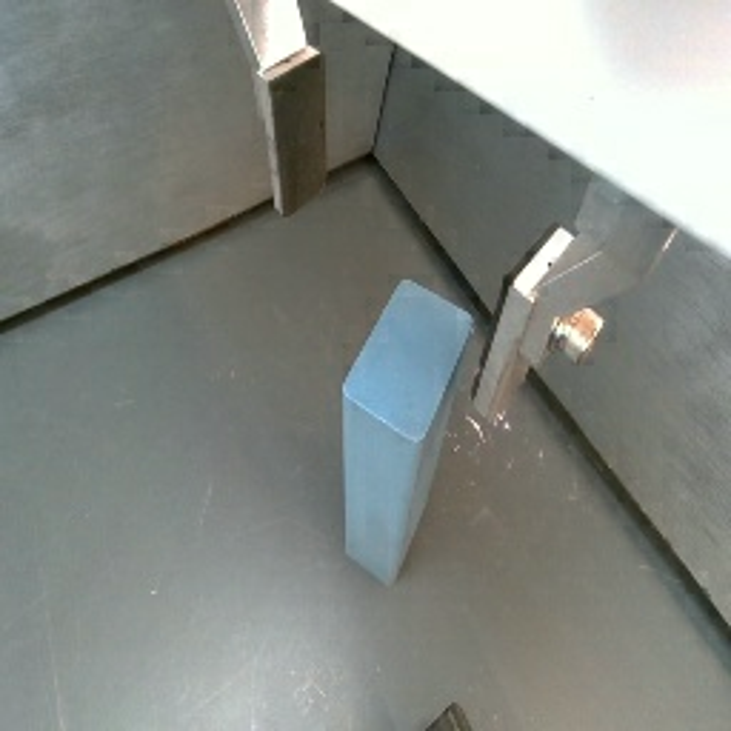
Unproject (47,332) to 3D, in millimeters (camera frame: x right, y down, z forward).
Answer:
(-184, -16, 262)

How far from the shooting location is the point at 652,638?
0.633ft

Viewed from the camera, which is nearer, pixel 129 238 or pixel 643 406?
pixel 643 406

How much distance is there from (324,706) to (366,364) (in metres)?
0.115

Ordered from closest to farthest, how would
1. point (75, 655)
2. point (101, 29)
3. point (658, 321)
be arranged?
point (75, 655) → point (658, 321) → point (101, 29)

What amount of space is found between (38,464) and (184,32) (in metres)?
0.205

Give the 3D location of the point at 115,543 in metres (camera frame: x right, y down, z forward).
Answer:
(-0.113, 0.062, 0.207)

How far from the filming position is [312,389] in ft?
0.814

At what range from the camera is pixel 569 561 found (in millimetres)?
207

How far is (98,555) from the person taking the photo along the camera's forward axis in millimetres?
205

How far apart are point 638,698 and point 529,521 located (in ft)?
0.216

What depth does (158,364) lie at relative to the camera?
0.254 meters

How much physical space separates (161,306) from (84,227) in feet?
0.187

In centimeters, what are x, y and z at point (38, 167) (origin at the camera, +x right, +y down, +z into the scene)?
(-18.2, -8.7, 25.3)

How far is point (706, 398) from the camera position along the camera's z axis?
0.648ft

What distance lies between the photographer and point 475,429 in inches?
9.37

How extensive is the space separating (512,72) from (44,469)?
249mm

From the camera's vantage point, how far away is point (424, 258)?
0.969 ft

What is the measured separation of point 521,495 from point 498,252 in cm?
10.7

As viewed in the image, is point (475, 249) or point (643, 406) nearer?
point (643, 406)

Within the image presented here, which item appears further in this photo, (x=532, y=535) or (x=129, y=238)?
(x=129, y=238)

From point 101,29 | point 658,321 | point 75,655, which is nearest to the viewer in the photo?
point 75,655

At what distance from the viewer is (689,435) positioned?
20.0cm
